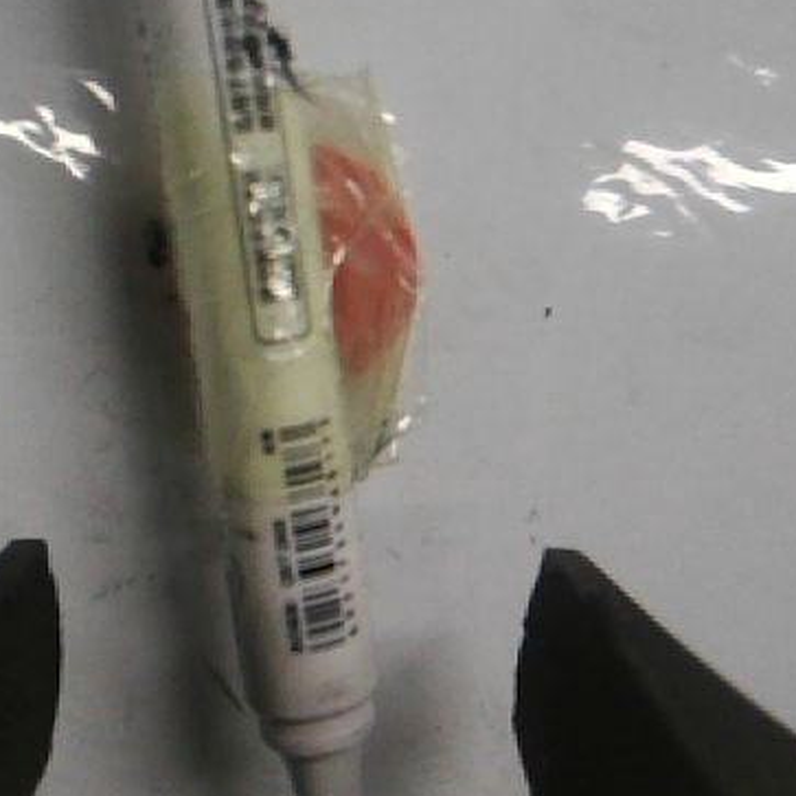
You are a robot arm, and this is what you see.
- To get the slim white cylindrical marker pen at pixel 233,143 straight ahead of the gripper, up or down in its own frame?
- For pointing at the slim white cylindrical marker pen at pixel 233,143, the required vertical shift in the tool frame is up.
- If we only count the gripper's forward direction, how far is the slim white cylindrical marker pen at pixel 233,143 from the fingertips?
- Ignoring sideways offset, the slim white cylindrical marker pen at pixel 233,143 is ahead of the fingertips along the tool axis by 1 centimeter.
